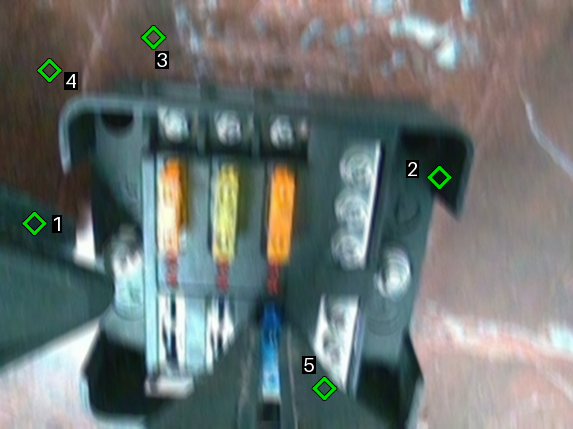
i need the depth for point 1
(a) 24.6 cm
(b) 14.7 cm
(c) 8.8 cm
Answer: (b) 14.7 cm
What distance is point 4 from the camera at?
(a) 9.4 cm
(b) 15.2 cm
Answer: (b) 15.2 cm
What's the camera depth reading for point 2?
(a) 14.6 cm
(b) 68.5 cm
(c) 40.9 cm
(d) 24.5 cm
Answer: (a) 14.6 cm
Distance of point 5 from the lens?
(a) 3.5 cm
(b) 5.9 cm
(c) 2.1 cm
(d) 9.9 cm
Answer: (d) 9.9 cm
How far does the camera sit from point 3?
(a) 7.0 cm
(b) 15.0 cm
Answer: (b) 15.0 cm
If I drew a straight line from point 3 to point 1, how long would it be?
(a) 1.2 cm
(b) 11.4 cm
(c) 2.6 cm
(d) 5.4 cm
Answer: (d) 5.4 cm
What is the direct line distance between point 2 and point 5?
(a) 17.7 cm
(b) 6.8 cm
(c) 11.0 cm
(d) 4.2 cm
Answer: (b) 6.8 cm
